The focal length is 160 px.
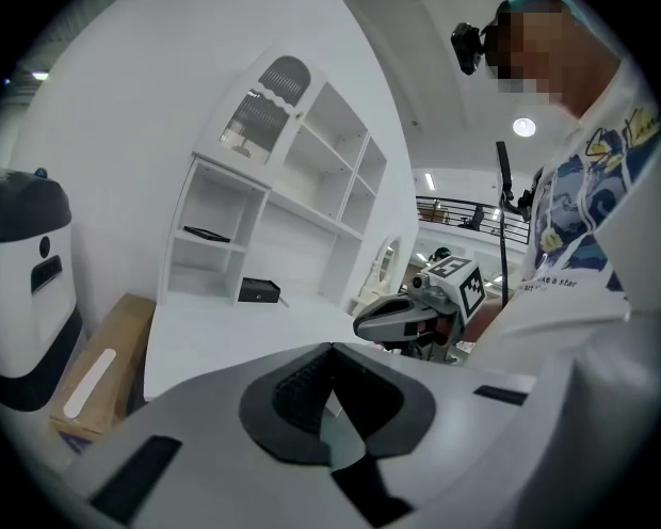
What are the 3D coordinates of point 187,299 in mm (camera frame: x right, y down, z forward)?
(-533, 129, 479)

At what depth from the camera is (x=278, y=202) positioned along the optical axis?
2.317 ft

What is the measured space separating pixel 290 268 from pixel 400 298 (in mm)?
829

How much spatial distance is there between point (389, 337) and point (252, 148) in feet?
2.138

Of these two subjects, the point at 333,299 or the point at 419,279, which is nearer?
the point at 419,279

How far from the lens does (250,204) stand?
637 millimetres

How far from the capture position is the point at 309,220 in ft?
3.098

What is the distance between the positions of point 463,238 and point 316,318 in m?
3.957

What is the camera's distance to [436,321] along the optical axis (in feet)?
0.576

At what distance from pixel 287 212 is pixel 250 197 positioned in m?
0.237

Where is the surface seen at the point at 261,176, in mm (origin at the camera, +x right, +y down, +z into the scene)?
(-239, -304, 492)

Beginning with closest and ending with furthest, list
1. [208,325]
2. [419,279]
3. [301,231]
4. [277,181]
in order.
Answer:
[419,279], [208,325], [277,181], [301,231]

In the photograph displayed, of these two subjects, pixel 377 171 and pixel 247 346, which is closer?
pixel 247 346

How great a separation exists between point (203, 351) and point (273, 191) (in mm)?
563

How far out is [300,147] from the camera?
69.1 centimetres

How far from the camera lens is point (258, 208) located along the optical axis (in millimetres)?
549

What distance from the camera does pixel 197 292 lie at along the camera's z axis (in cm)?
54.8

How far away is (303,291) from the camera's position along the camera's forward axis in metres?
1.090

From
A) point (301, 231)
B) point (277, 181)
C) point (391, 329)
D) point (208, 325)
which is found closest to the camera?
point (391, 329)

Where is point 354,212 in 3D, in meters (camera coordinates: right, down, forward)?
(0.162, -0.353, 1.055)

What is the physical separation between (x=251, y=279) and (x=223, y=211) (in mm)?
358

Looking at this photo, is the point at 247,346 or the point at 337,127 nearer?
the point at 247,346

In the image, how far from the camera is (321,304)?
3.387 feet
